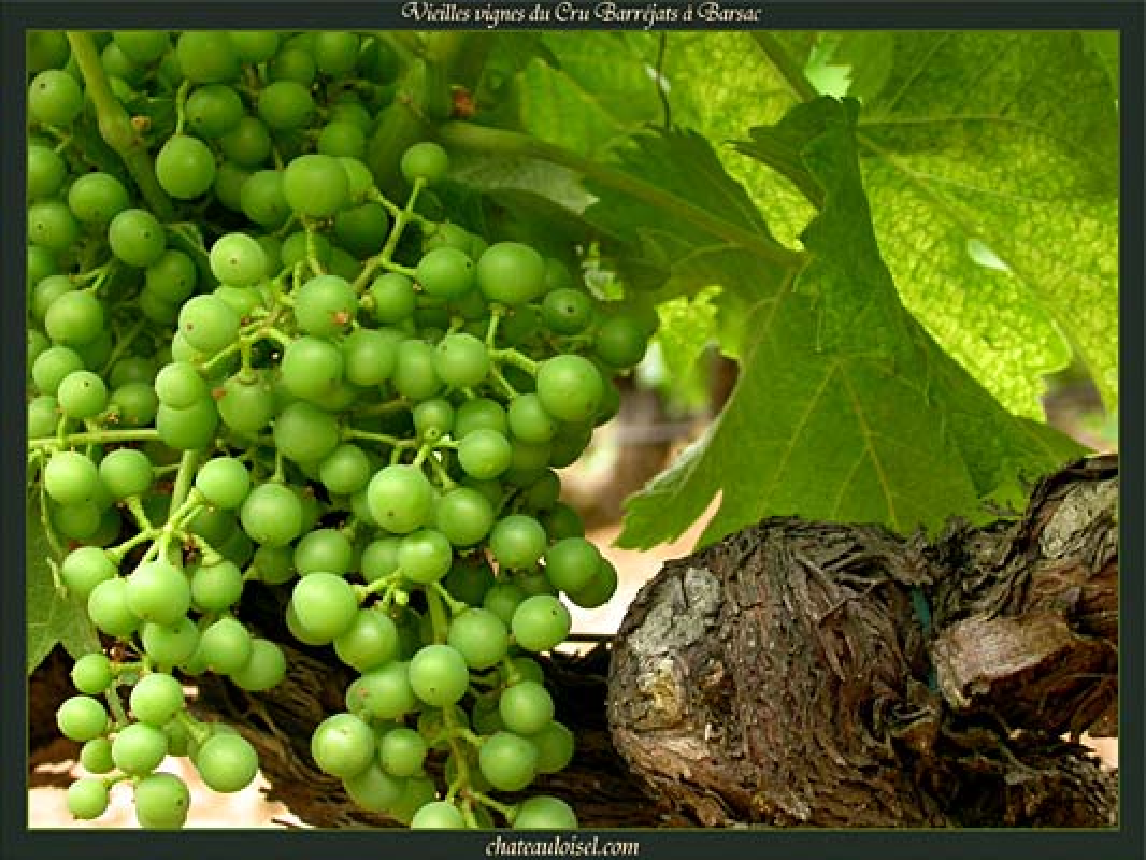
Report the longest visible dimension of the grape stem @ (620, 181). Round it.
=> 3 inches
how far the green grape leaf @ (843, 396) from the grape stem @ (620, 181)
Round it.
=> 3 inches
Hey, which is nearer the camera, the green grape leaf @ (843, 396) or the grape bunch @ (299, 424)?
=> The grape bunch
